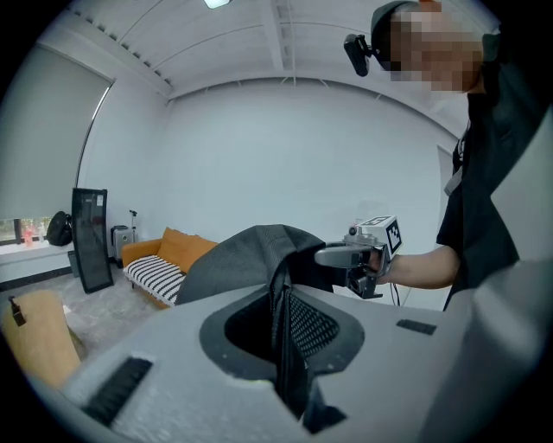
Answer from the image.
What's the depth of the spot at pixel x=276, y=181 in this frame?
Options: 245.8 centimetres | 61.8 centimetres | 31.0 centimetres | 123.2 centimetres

123.2 centimetres

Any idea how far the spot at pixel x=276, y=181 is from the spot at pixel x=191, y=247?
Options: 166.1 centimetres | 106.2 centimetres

106.2 centimetres

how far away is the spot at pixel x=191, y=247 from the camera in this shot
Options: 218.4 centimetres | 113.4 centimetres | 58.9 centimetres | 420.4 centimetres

113.4 centimetres

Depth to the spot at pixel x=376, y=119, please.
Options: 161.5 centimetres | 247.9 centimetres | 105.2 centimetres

105.2 centimetres

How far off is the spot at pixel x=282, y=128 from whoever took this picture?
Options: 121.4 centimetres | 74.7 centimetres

121.4 centimetres

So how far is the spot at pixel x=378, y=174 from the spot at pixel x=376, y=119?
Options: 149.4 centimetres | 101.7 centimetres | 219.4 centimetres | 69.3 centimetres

69.3 centimetres

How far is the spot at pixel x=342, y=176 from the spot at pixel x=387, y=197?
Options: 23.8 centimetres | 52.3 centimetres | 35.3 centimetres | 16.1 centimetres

52.3 centimetres

